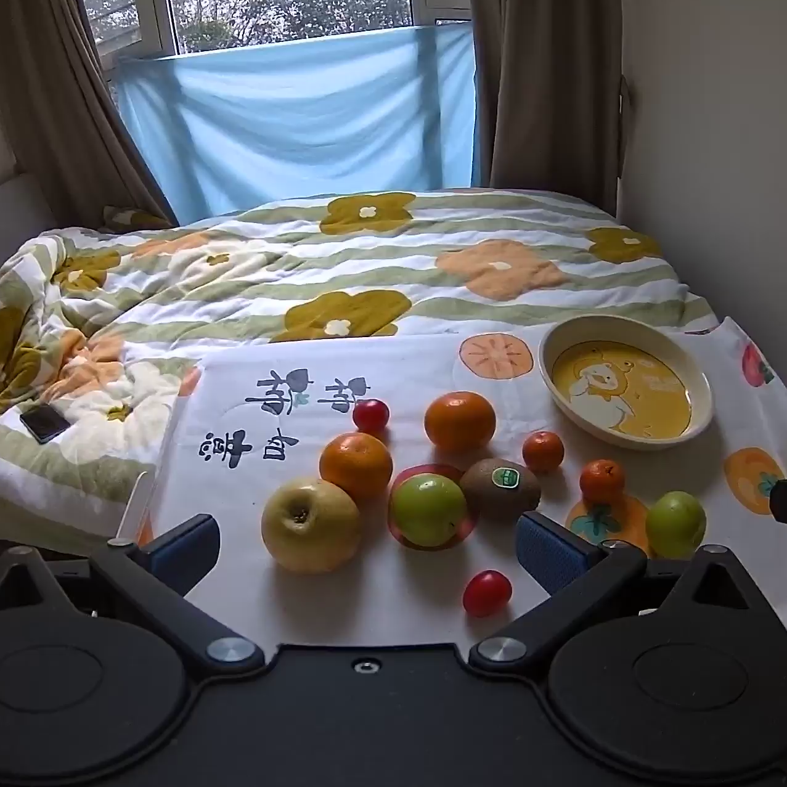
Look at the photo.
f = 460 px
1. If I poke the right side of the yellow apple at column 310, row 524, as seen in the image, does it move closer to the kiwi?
no
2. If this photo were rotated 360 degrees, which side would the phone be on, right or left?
left
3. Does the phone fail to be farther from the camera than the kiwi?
no
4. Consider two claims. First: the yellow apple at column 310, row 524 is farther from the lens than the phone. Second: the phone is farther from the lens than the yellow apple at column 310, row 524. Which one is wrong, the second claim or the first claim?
the first claim
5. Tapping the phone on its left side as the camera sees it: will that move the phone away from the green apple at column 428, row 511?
no
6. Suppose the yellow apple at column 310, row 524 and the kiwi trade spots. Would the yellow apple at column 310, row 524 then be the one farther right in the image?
yes
